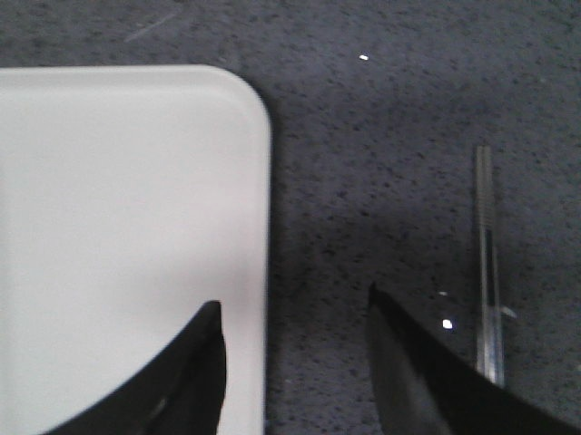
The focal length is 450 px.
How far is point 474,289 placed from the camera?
206 mm

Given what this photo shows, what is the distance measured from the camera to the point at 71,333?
20.0cm

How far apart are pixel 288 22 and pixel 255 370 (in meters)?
0.164

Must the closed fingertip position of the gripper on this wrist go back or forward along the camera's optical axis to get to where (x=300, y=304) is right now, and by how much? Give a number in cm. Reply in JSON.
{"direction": "forward", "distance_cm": 8.8}

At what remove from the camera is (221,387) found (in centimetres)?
10.2

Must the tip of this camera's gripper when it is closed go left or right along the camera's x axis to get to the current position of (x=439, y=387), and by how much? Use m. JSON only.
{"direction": "right", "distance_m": 0.021}

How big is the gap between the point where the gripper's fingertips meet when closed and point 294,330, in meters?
0.090

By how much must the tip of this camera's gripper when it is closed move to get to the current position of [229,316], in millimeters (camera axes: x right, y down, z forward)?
(-29, 18, 85)

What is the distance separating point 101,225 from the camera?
0.206 metres

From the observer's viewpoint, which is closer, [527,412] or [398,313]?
[527,412]

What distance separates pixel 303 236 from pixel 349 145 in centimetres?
4.9

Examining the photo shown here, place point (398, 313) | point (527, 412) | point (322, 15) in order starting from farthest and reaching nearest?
1. point (322, 15)
2. point (398, 313)
3. point (527, 412)

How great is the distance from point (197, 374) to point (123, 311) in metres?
0.133

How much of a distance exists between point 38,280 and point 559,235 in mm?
239

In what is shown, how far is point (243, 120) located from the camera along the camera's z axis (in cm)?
20.9

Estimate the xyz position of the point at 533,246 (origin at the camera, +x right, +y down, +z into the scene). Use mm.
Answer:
(114, 18, 209)

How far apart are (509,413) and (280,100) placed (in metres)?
0.177

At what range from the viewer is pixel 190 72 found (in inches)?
7.96

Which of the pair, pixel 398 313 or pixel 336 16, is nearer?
pixel 398 313

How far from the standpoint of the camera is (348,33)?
222 millimetres

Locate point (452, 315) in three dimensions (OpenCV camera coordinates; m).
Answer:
(0.075, 0.049, 0.204)

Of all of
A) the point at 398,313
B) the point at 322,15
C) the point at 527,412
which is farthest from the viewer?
the point at 322,15

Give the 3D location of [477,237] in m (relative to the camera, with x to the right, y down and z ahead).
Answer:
(0.088, 0.014, 0.209)

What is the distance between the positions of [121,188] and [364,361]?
136mm

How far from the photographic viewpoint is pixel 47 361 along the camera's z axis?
198 mm

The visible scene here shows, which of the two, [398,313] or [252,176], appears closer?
[398,313]

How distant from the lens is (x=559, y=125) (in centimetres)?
21.7
